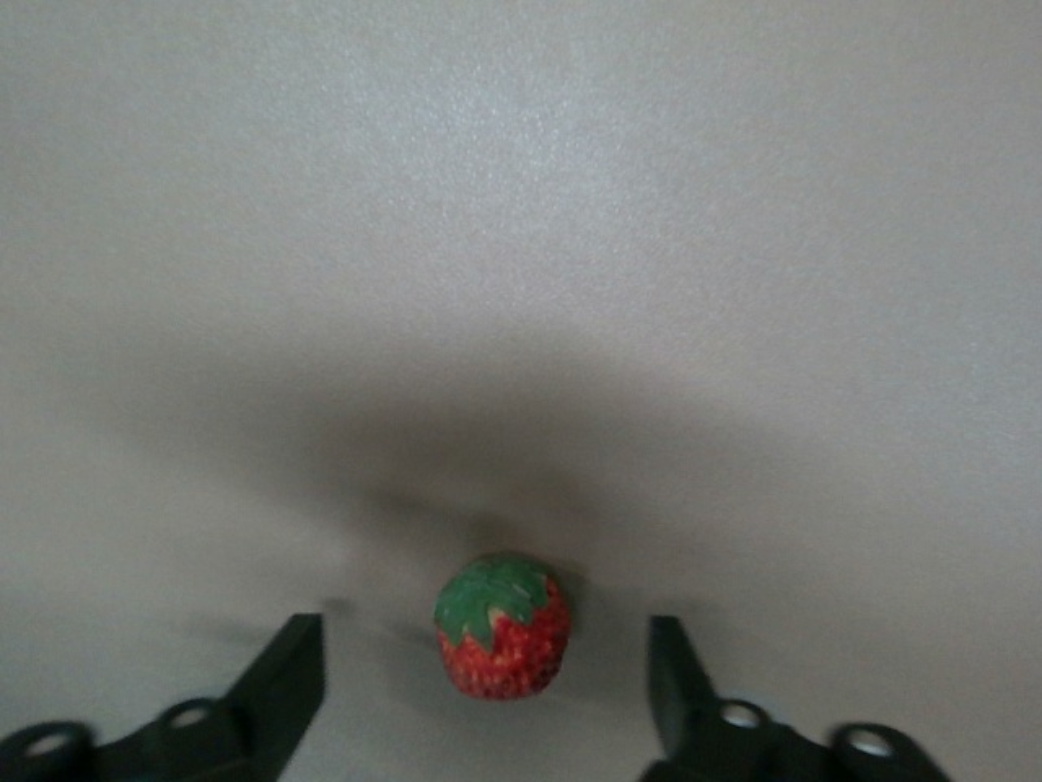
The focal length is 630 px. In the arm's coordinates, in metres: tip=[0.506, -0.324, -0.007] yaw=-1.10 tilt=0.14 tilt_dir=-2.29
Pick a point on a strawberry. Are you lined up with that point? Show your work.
Strawberry: at (500, 615)
Spot straight below the gripper: (486, 636)
Gap right in the image: about 0.005 m
Gap up in the image: about 0.022 m
Image right, in the arm's axes = (cos(yaw), sin(yaw)) = (cos(-1.10), sin(-1.10)) = (0.454, -0.891)
Image up, in the arm's axes = (-sin(yaw), cos(yaw)) = (0.891, 0.454)
Move = gap right * image right + gap up * image up = 0.005 * (0.454, -0.891) + 0.022 * (0.891, 0.454) = (0.022, 0.006) m
Target = tip + move = (0.506, -0.324) + (0.022, 0.006) = (0.528, -0.318) m
Distance to move = sqrt(0.022^2 + 0.006^2) = 0.023 m
Lined up (within 0.02 m)? 0.023 >= 0.02, so no
